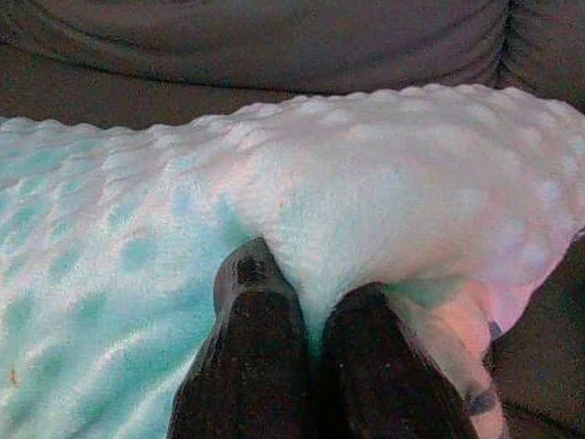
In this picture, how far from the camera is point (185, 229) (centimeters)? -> 11.2 centimeters
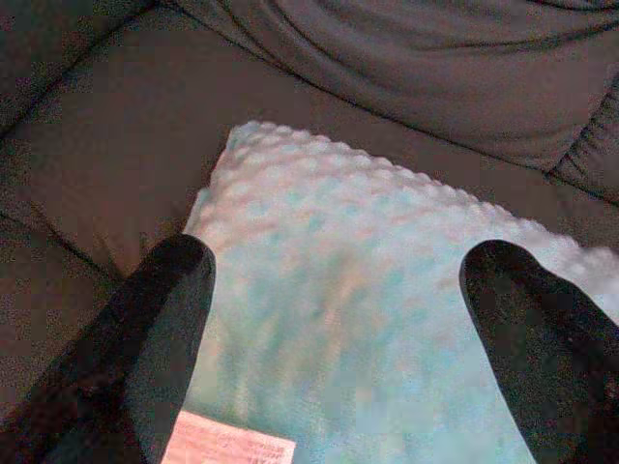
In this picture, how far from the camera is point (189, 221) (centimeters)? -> 21.2 centimeters
